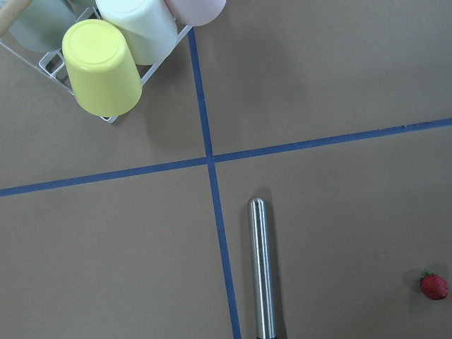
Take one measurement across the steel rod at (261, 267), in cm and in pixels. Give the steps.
Real size ~ 2.2 cm
Edge pixels: (253, 268), (271, 267)
Size in pixels = sqrt((271 - 253)**2 + (268 - 267)**2) = 18 px
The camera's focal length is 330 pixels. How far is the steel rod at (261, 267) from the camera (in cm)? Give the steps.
Distance = focal length * real size / size in pixels = 330 * 2.2 / 18 = 40.3 cm
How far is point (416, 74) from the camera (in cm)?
45.1
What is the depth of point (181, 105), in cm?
45.7
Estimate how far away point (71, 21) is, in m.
0.387
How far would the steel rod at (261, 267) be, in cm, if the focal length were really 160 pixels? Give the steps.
Distance = focal length * real size / size in pixels = 160 * 2.2 / 18 = 19.6 cm
